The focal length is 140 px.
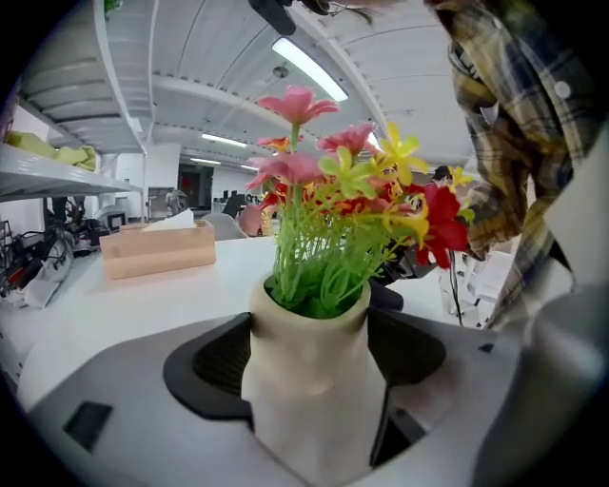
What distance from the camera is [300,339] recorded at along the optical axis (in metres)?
0.083

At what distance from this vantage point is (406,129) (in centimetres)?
214.5

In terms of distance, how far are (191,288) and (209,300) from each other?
46 mm

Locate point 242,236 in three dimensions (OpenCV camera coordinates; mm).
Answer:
(-499, -49, 1050)

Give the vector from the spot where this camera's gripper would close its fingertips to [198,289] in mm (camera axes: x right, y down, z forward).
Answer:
(-181, 22, 82)

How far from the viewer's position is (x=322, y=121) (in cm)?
261.7

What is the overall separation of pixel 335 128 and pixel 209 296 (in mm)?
3927

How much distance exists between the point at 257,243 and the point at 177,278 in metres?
0.290

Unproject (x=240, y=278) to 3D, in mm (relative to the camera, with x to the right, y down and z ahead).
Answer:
(-126, 67, 253)

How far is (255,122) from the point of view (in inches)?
106.58

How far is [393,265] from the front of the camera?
210 millimetres

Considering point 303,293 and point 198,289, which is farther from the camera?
point 198,289

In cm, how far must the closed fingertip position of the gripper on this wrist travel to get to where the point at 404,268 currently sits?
16.2

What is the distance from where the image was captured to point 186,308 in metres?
0.149

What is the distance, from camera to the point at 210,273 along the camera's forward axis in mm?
244

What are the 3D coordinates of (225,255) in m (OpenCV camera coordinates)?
(-0.208, 0.033, 0.340)

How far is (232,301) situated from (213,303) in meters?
0.028

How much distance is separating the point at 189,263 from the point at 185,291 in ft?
0.280

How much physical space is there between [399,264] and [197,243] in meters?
0.363

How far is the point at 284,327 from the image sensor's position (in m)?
0.084

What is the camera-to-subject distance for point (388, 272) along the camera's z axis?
8.56 inches

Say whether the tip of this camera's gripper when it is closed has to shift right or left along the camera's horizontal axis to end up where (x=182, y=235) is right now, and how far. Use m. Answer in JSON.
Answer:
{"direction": "left", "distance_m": 0.244}
